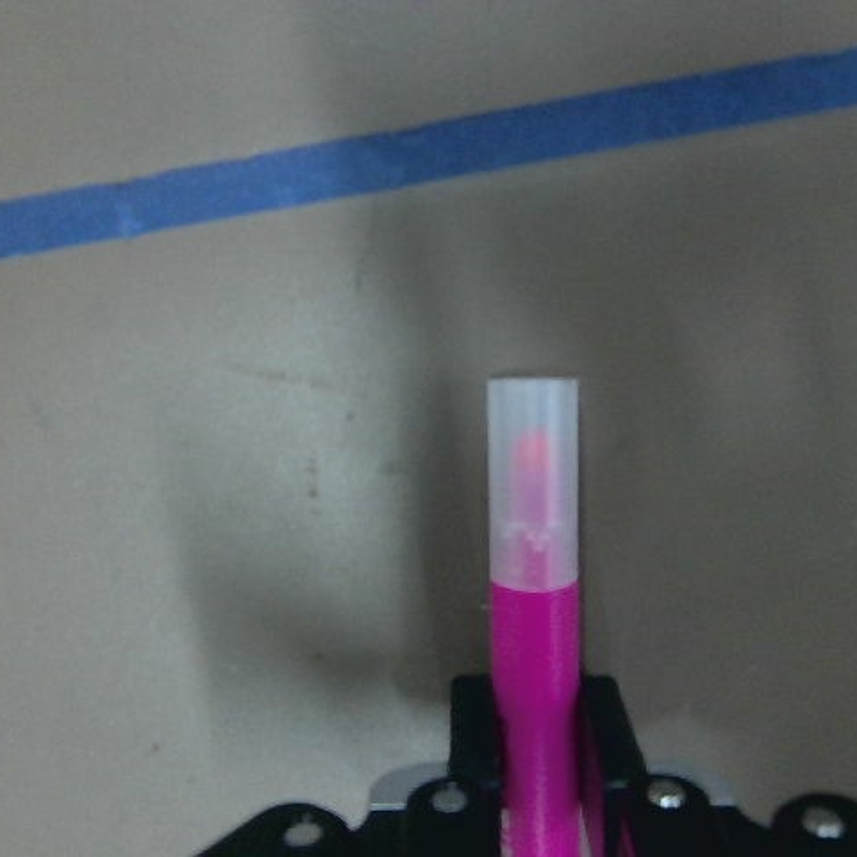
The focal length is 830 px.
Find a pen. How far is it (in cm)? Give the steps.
Position in the image: (532, 424)
Edge pixels: (491, 618), (577, 617)
Span in the image = √((577 − 491)² + (618 − 617)²) = 86 px
Actual span ≈ 1.5 cm
Distance = focal length × actual span ÷ span in the image = 830 × 1.5 ÷ 86 = 14.5 cm
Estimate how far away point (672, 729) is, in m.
0.16
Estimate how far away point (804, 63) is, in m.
0.15
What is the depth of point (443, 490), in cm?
15.5
